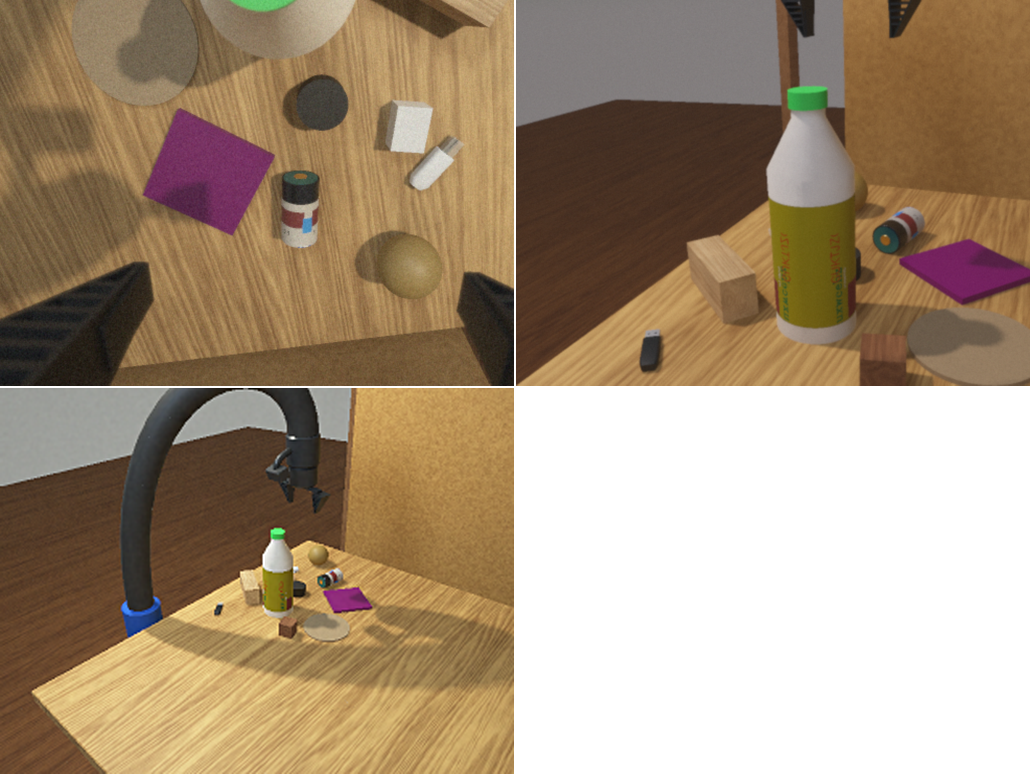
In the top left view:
- How far must the jaws travel forward to reach the level of the plug @ (435, 163)? Reply in plain English.
- 22.2 cm more.
- does the gripper need to shift left to line up with the cylinder @ (322, 102)
Write 1 for yes and 0 for no.
- 0
- How far into the scene is the cylinder @ (322, 102), counting from the camera? Reply in plain English.
- The camera is 28.8 cm from the cylinder @ (322, 102).
- Which way should the end effector shift to line up with the plug @ (435, 163), left or right? Reply in plain English.
- From what I can see, right.
- How much does the wrist need to advance for the fingertips to be even with the tile @ (207, 172)? Reply in plain English.
- The tile @ (207, 172) is 22.6 cm ahead.
- What lateral offset separates the tile @ (207, 172) from the gripper's fingertips? Reply in plain English.
- It comes to 8.8 cm to the left.
